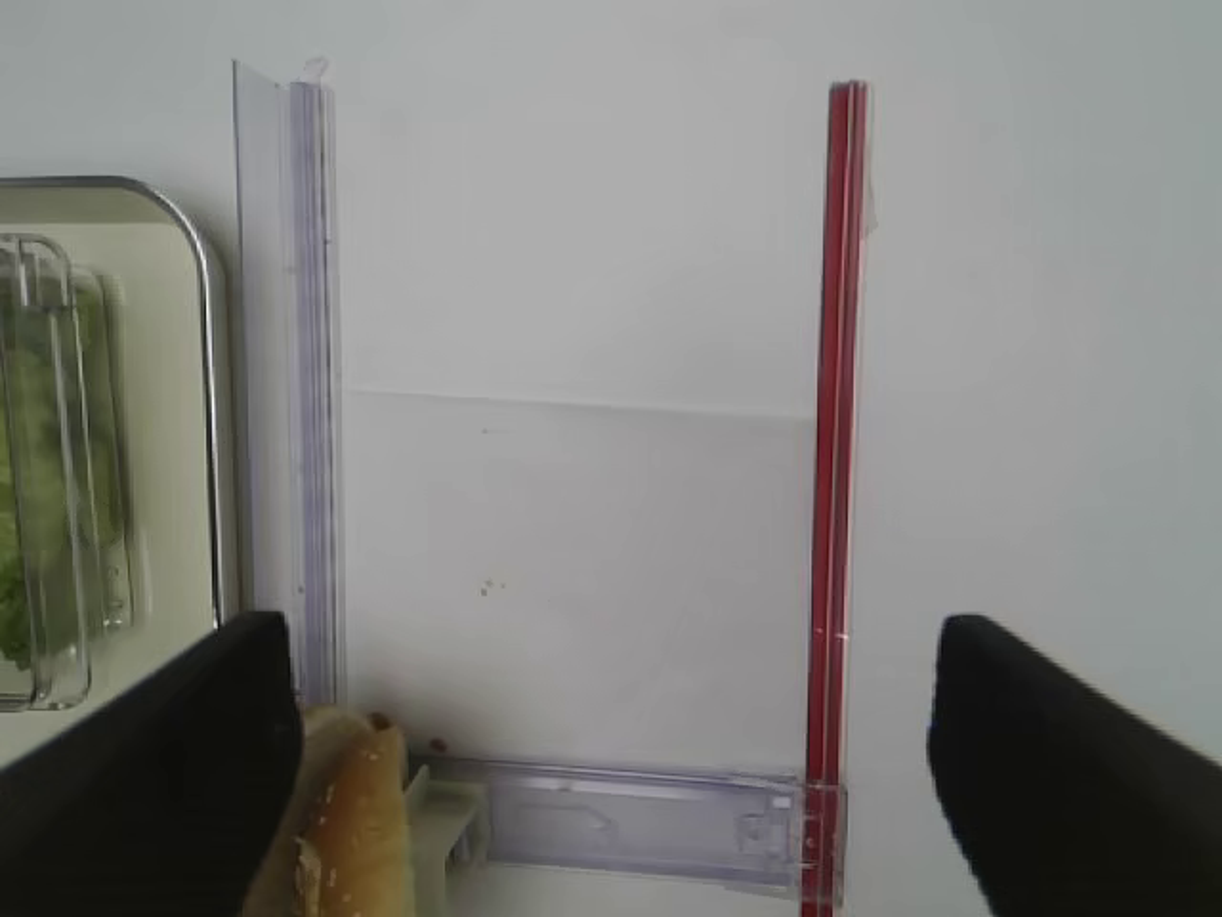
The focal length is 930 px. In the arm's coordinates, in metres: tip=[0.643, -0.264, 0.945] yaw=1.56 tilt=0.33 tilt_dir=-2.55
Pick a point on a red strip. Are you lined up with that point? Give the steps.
Red strip: pixel (846, 106)
Where the gripper would land: (718, 477)
Gap right in the picture: about 0.035 m
Gap up in the picture: about 0.109 m
Picture right, in the arm's axes = (cos(yaw), sin(yaw)) = (cos(1.56), sin(1.56)) = (0.011, 1.000)
Picture up, in the arm's axes = (-sin(yaw), cos(yaw)) = (-1.000, 0.011)
Move = gap right * picture right + gap up * picture up = 0.035 * (0.011, 1.000) + 0.109 * (-1.000, 0.011) = (-0.109, 0.036) m
New position = tip + move = (0.643, -0.264) + (-0.109, 0.036) = (0.534, -0.228) m
Distance to move = sqrt((-0.109)^2 + 0.036^2) = 0.115 m
Lined up (within 0.02 m)? 0.115 >= 0.02, so no
